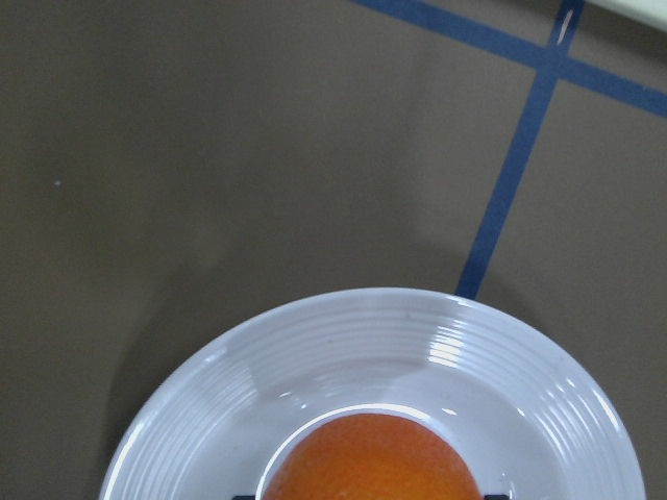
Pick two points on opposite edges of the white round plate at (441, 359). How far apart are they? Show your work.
Real span ≈ 17.0 cm
Edge pixels: (154, 394), (603, 394)
Span in the image = 603 - 154 = 449 px
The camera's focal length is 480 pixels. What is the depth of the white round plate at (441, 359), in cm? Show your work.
Distance from the camera = focal length · real span / span in the image = 480 · 17.0 / 449 = 18.2 cm
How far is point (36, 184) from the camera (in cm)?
20.1
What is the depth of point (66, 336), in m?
0.208
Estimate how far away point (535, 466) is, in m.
0.200
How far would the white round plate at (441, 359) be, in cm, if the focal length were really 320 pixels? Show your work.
Distance from the camera = focal length · real span / span in the image = 320 · 17.0 / 449 = 12.1 cm
